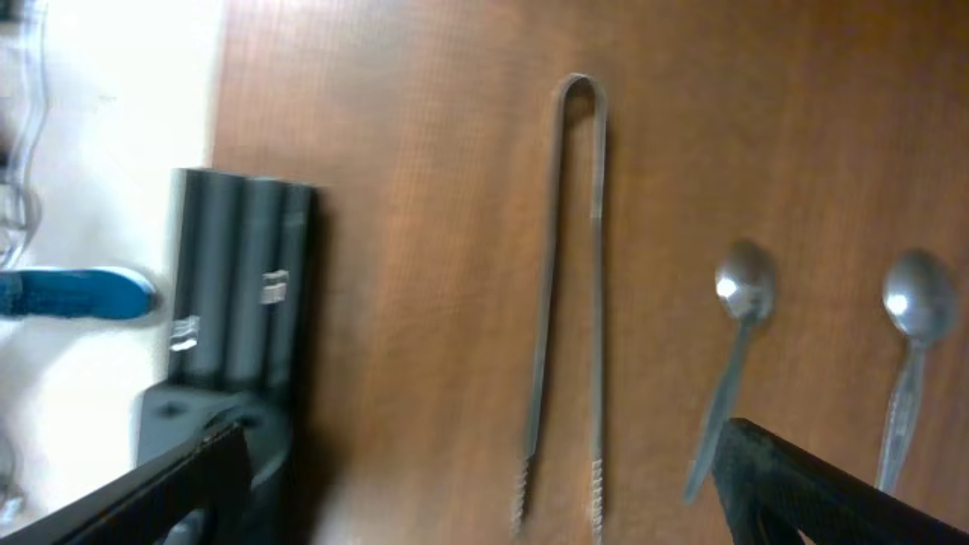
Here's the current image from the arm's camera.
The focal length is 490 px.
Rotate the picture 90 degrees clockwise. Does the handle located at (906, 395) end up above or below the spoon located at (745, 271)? below
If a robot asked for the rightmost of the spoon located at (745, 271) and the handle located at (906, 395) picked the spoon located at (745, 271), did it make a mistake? yes
